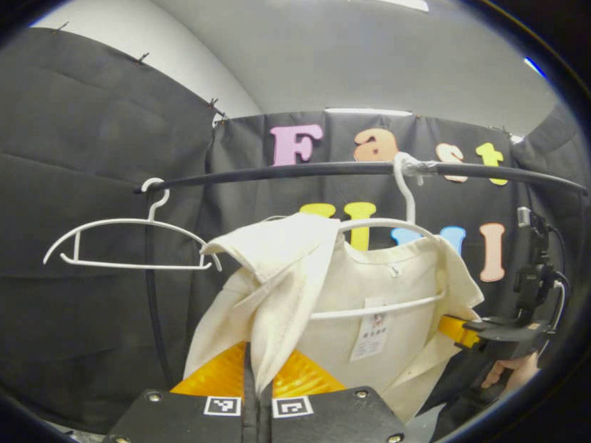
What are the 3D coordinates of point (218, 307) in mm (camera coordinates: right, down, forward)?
(-55, 72, 149)

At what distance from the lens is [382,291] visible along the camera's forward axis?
0.798ft

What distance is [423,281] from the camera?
26.8cm

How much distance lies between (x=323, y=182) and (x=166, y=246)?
79.1cm

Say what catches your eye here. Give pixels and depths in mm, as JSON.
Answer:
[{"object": "shirt", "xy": [363, 301], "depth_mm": 228}, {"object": "black rail", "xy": [299, 171], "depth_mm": 315}]

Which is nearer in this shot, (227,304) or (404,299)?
(227,304)

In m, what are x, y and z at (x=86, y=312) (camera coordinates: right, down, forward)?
(-0.715, 0.371, 0.486)

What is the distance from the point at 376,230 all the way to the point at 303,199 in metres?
0.369

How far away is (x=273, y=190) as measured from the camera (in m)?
1.084

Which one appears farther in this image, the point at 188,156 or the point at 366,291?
the point at 188,156

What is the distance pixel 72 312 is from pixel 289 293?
842 millimetres

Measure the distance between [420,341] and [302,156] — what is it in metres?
1.100

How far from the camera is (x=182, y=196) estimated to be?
991 mm

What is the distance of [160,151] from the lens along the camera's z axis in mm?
886

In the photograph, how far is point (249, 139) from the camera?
1215mm

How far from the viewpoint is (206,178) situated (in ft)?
1.219

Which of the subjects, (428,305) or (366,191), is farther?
(366,191)

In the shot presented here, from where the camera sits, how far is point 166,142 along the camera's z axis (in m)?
0.923
